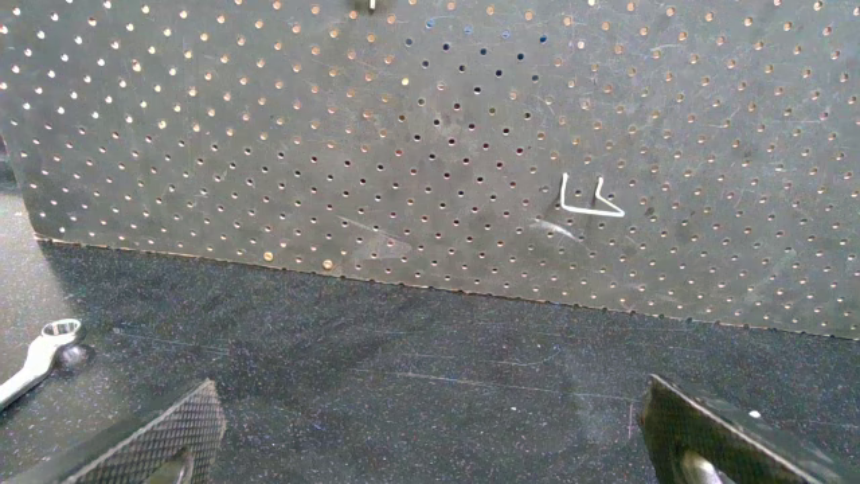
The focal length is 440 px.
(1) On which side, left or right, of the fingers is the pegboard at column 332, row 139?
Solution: Left
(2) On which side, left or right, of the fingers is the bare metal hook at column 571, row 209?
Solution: Right
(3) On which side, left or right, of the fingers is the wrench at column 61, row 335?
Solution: Left
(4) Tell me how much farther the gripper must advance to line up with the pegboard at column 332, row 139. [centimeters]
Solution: 26.1 cm
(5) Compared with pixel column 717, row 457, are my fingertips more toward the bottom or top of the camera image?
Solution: Top
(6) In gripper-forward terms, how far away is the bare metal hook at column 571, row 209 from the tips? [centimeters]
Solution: 26.1 cm
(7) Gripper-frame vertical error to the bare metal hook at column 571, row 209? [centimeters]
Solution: Down by 5.7 cm
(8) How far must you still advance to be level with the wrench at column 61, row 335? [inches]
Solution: 5.8 in
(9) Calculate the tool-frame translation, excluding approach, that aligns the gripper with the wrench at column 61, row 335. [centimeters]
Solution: Left by 25.6 cm and down by 11.3 cm
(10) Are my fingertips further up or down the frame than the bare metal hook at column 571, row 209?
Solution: Down
